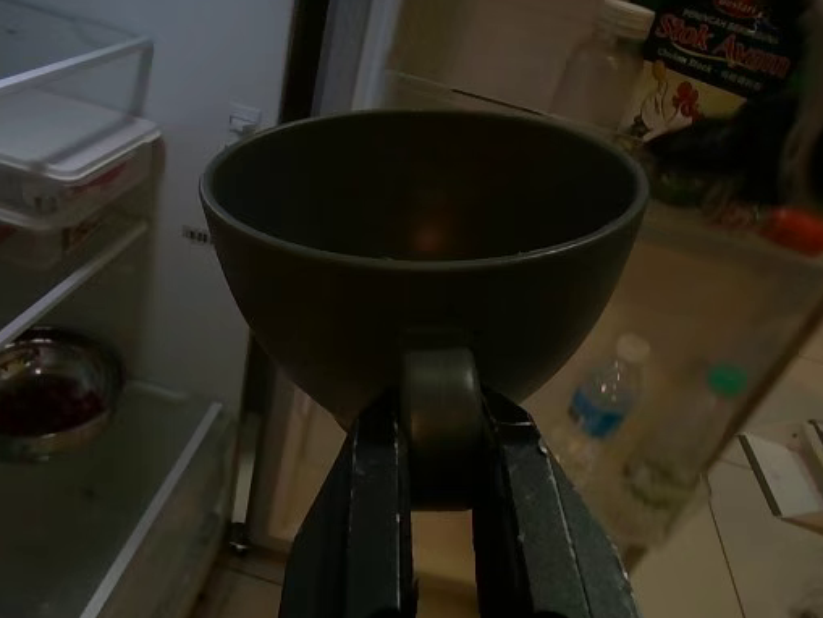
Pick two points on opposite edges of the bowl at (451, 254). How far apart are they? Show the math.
True size ≈ 7.7 cm
Endpoints: (230, 290), (640, 224)
Size in pixels = sqrt((640 - 230)^2 + (290 - 224)^2) = 415 px
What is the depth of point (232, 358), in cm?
71.6
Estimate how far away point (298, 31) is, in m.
0.540
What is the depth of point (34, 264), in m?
0.509
